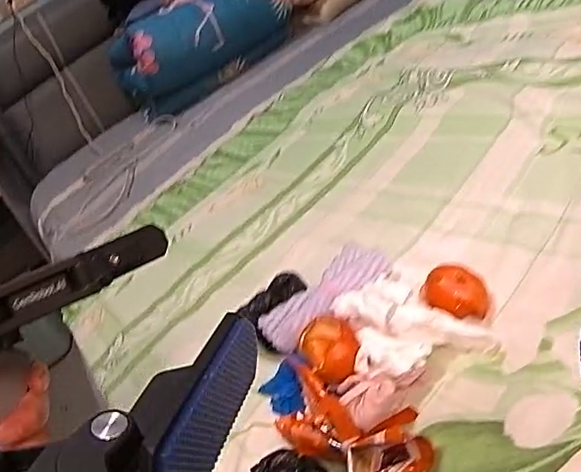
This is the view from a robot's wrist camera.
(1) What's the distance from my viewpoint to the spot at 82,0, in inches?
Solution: 75.8 in
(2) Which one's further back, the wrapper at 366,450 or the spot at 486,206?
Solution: the spot at 486,206
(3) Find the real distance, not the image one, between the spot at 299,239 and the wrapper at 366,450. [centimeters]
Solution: 38.0 cm
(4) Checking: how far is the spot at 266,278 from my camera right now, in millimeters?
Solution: 655 mm
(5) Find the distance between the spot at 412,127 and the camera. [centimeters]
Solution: 77.3 cm
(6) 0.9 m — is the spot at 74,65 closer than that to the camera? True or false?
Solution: false
